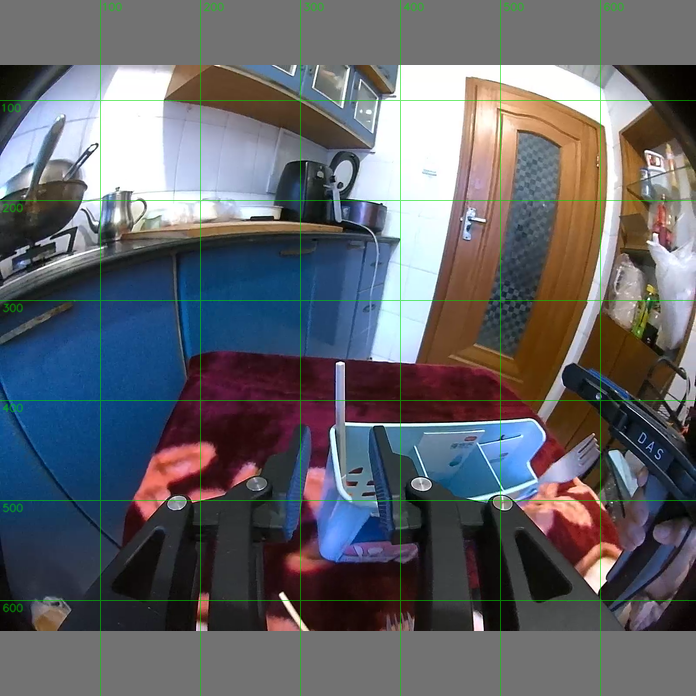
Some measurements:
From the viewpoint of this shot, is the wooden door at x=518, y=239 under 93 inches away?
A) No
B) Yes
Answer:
B
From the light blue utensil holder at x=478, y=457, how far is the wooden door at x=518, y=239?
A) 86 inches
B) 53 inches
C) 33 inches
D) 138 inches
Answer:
B
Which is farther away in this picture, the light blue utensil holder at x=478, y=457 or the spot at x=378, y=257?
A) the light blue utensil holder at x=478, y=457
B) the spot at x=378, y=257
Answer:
B
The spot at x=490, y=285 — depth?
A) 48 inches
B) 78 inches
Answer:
A
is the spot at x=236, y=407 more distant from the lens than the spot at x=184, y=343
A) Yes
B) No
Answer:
B
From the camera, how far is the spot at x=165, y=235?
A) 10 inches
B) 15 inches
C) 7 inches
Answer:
B
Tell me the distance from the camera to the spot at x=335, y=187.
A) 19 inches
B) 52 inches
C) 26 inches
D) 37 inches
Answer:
D
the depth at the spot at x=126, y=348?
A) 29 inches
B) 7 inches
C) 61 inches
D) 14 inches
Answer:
D
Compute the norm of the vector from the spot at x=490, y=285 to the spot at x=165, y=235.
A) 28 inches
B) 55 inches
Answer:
B
